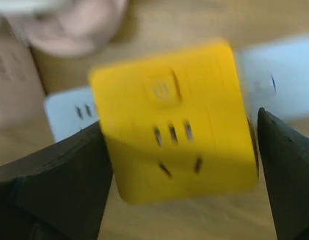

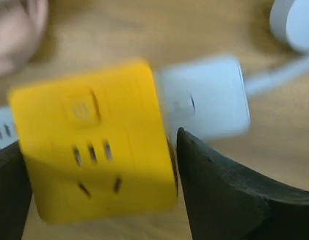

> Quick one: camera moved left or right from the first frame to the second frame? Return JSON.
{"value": "right"}
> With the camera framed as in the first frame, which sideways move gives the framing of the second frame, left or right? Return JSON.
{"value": "right"}
